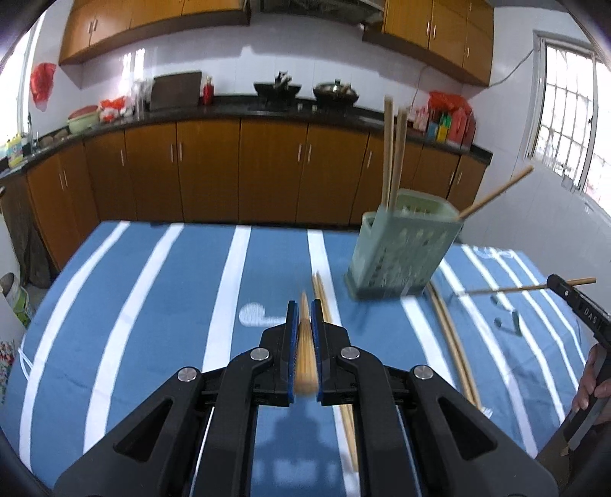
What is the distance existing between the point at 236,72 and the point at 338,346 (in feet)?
6.358

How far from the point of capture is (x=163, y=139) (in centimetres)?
108.7

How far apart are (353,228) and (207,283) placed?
149.8cm

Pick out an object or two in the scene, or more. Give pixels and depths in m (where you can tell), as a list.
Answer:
- blue striped tabletop [153,306]: 0.256 m
- green perforated holder [401,252]: 0.279 m
- thin chopstick [504,289]: 0.385 m
- wooden chopstick [306,356]

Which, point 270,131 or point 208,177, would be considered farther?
point 208,177

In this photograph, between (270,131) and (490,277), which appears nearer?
(490,277)

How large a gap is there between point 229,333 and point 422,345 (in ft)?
0.810

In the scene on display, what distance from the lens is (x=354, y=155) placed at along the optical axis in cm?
135.9

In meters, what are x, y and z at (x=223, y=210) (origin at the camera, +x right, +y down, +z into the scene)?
(-0.524, -0.245, 1.452)

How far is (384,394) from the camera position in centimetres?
5.4

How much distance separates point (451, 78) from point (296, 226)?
6.858 ft

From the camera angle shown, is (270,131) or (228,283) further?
(270,131)

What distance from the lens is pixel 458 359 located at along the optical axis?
24.3 centimetres

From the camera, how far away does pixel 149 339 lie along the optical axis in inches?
8.57

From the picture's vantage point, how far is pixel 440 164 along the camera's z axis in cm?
144.8

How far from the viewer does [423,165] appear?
1.444m

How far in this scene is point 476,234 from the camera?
1.681 meters

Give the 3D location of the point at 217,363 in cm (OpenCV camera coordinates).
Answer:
(-9.2, 12.2, 21.7)
